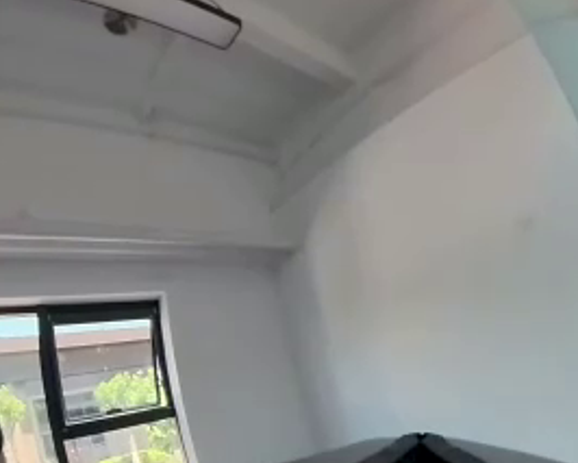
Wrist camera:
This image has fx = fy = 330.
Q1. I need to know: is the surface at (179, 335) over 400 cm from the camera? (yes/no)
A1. no

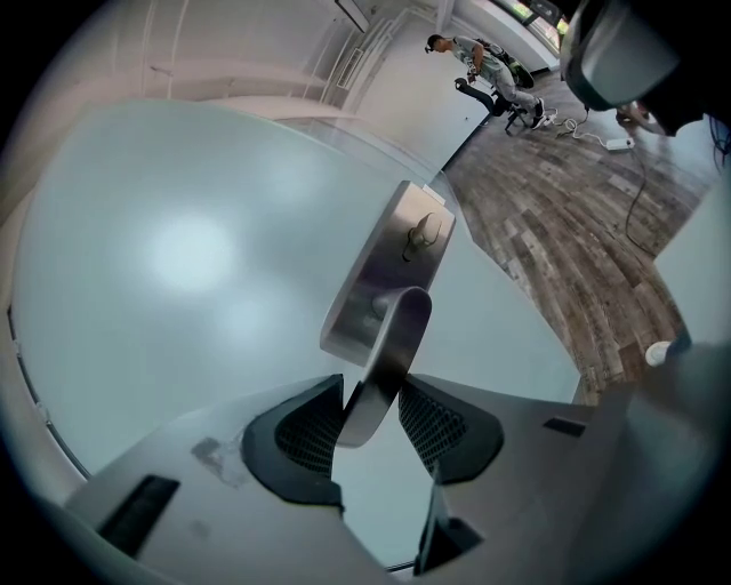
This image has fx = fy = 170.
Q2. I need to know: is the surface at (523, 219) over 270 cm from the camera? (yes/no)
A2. no

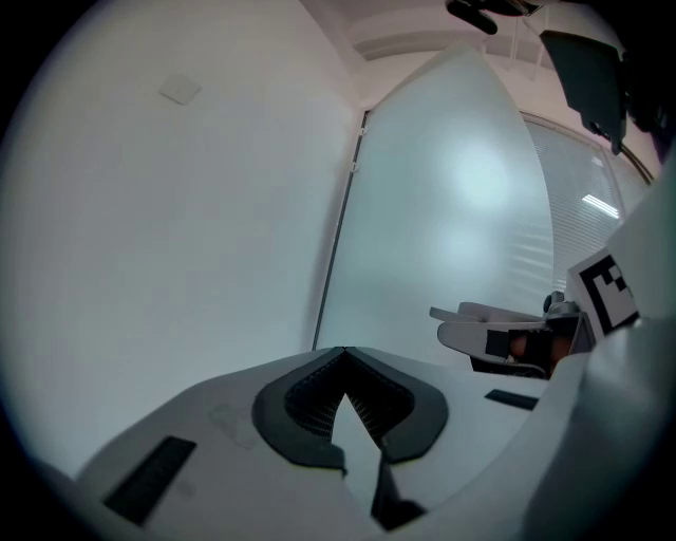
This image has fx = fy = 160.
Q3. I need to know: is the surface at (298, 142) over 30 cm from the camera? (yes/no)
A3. yes

